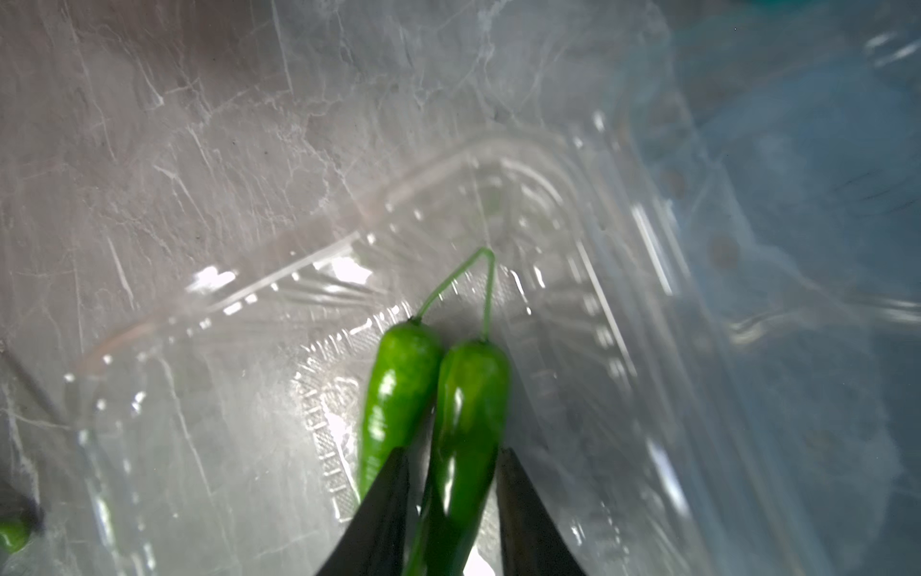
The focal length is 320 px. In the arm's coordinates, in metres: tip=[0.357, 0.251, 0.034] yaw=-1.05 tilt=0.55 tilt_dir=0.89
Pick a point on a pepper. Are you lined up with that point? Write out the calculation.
Pepper: at (475, 375)
Spot straight below the gripper: (452, 465)
Gap right in the picture ≈ 0.006 m
Gap up in the picture ≈ 0.024 m
Picture right, in the arm's axes = (cos(yaw), sin(yaw)) = (cos(-1.05), sin(-1.05)) = (0.498, -0.867)
Picture up, in the arm's axes = (-sin(yaw), cos(yaw)) = (0.867, 0.498)
Move = gap right * picture right + gap up * picture up = 0.006 * (0.498, -0.867) + 0.024 * (0.867, 0.498) = (0.024, 0.007) m
Target = tip + move = (0.357, 0.251) + (0.024, 0.007) = (0.381, 0.258) m
Length of the move = sqrt(0.024^2 + 0.007^2) = 0.025 m
Lined up (within 0.02 m)? 0.025 >= 0.02, so no
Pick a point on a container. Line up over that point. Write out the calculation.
Container: at (705, 325)
Spot straight below the gripper: (452, 465)
Gap right in the picture ≈ 0.077 m
Gap up in the picture ≈ 0.039 m
Picture right, in the arm's axes = (cos(yaw), sin(yaw)) = (cos(-1.05), sin(-1.05)) = (0.498, -0.867)
Picture up, in the arm's axes = (-sin(yaw), cos(yaw)) = (0.867, 0.498)
Move = gap right * picture right + gap up * picture up = 0.077 * (0.498, -0.867) + 0.039 * (0.867, 0.498) = (0.072, -0.047) m
Target = tip + move = (0.357, 0.251) + (0.072, -0.047) = (0.429, 0.204) m
Length of the move = sqrt(0.072^2 + (-0.047)^2) = 0.086 m
Already lined up (within 0.02 m)? 0.086 >= 0.02, so no
